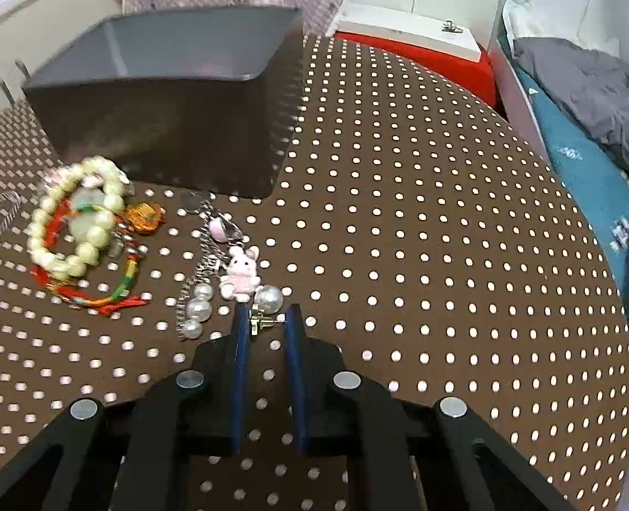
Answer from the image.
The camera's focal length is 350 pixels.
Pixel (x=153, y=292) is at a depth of 13.8 centimetres.
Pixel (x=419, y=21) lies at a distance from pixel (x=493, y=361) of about 144.1 centimetres.
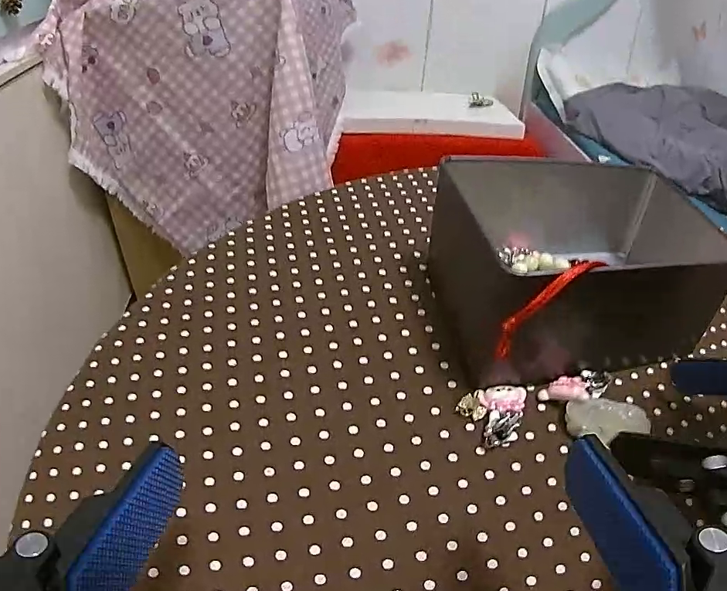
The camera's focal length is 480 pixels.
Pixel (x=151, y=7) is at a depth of 68.6 centimetres.
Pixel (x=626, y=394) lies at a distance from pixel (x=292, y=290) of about 17.8 centimetres.
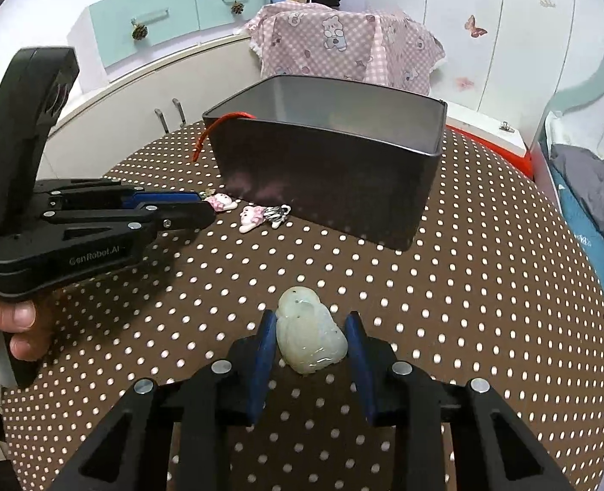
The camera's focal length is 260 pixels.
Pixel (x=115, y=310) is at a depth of 13.5 centimetres.
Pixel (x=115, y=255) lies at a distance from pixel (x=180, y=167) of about 16.1 centimetres.
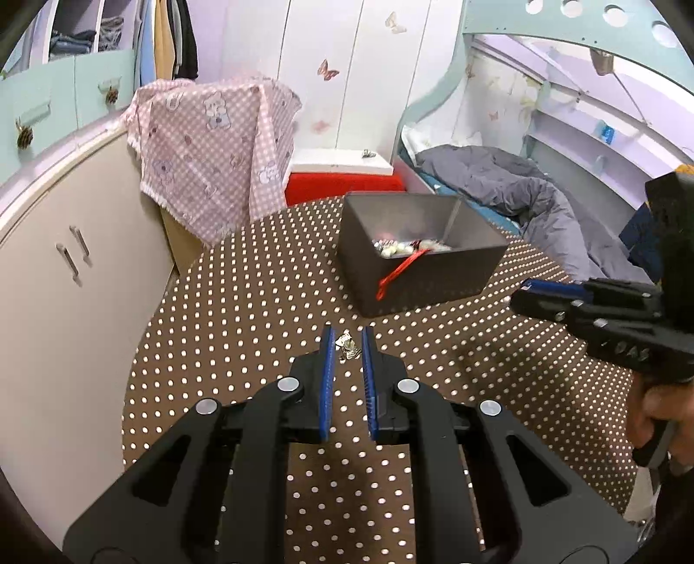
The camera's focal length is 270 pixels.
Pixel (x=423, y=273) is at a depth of 19.6 centimetres.
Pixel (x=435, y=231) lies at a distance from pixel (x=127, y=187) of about 88.1 centimetres.
